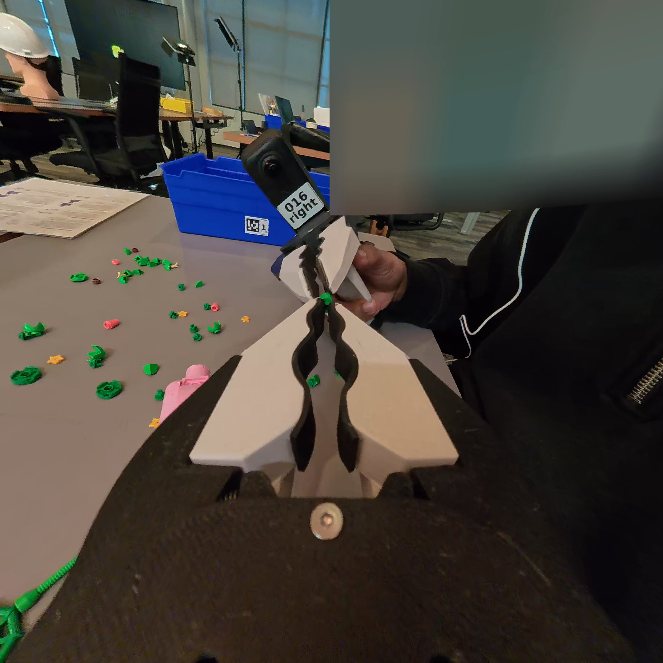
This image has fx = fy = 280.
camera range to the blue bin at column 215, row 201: 45 cm
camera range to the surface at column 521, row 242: 27 cm
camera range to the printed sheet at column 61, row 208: 48 cm
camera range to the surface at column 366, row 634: 4 cm
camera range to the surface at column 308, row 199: 27 cm
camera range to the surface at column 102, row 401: 21 cm
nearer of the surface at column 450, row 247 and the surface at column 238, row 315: The surface at column 238, row 315
